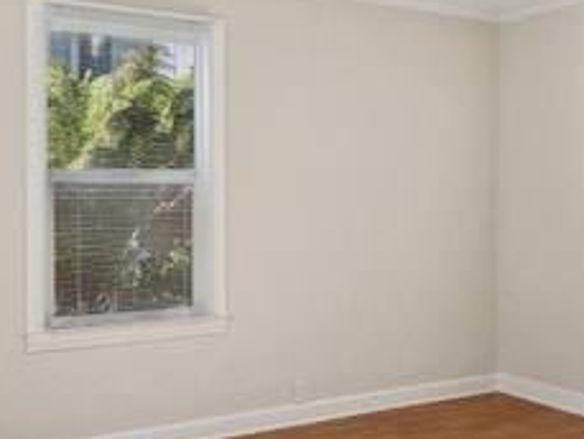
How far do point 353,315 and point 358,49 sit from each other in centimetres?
165

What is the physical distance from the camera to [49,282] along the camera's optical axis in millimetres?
3852

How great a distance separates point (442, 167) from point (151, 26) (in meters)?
2.24

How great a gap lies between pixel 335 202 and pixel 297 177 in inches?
12.8

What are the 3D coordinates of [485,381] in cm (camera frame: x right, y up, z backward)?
(132, -113, -556)

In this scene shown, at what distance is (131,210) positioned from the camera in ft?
13.5

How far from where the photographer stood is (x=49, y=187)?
3821 millimetres

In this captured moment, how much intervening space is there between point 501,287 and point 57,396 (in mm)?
3186

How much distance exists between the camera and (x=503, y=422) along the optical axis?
15.9 ft

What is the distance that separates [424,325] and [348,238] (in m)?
0.87

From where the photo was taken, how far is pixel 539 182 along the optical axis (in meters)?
5.32

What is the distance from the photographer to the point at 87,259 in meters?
3.98

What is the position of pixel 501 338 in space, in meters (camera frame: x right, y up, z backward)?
(1.43, -0.83, -5.59)

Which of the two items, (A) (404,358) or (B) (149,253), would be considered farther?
(A) (404,358)

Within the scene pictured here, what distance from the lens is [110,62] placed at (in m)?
4.02

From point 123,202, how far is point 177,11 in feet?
3.51

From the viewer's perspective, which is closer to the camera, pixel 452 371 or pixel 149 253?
pixel 149 253

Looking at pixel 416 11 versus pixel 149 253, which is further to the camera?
pixel 416 11

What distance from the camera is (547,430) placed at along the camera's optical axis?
4.71 meters

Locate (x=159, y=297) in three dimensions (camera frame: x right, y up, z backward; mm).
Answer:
(-744, -430, -4237)

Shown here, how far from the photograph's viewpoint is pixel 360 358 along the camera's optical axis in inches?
194
